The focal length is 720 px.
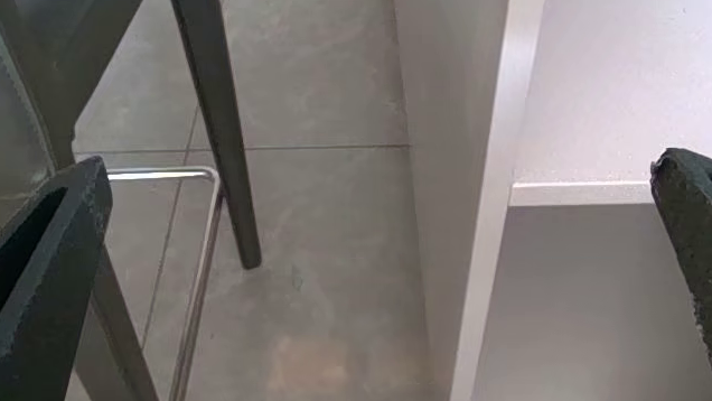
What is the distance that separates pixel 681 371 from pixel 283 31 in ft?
3.163

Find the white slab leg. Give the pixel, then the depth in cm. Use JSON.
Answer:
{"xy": [496, 130], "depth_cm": 39.7}

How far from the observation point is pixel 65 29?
0.360m

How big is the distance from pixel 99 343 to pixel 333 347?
0.482m

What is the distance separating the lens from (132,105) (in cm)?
125.0

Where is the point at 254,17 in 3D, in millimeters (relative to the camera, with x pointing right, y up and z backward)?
(-205, 369, -1446)

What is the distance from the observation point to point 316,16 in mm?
1437

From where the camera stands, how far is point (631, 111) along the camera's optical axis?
1.562 feet

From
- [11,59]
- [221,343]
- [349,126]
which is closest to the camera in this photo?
[11,59]

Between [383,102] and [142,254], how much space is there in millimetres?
483

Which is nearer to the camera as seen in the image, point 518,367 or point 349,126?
point 518,367

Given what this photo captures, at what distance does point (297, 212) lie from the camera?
1.053 m

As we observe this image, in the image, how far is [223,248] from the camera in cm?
100.5

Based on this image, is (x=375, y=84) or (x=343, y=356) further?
(x=375, y=84)

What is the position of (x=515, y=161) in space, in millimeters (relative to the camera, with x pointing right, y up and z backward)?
(97, 23, -441)

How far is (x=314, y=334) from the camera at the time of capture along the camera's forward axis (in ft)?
2.955

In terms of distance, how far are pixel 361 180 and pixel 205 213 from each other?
23.8 cm

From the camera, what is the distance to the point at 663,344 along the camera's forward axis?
2.417ft
